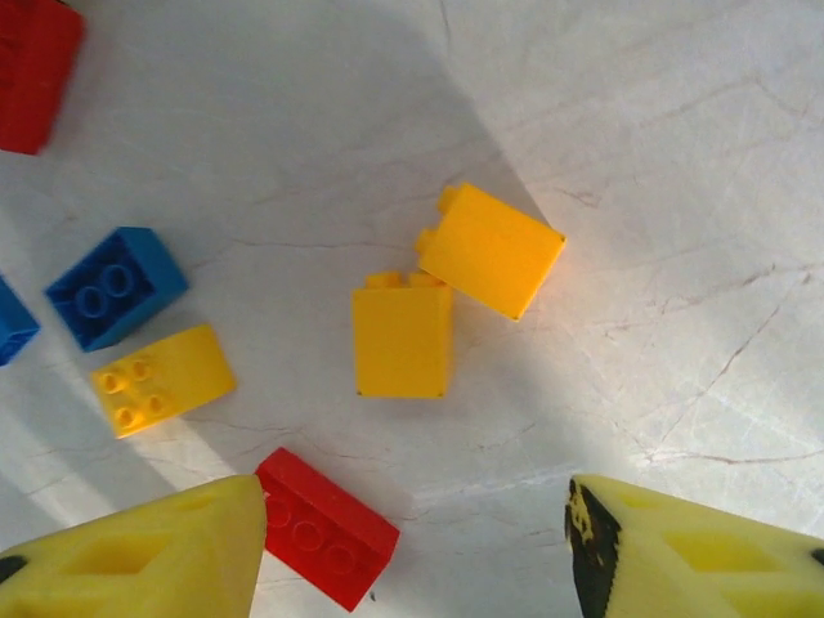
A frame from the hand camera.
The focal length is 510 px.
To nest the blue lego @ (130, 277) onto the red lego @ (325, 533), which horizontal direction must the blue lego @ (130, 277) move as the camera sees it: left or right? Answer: right
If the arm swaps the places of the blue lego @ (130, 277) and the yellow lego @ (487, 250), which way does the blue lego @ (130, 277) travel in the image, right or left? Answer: right
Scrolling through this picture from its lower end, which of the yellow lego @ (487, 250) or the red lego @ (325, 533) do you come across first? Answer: the red lego
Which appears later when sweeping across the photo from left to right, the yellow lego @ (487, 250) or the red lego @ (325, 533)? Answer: the yellow lego
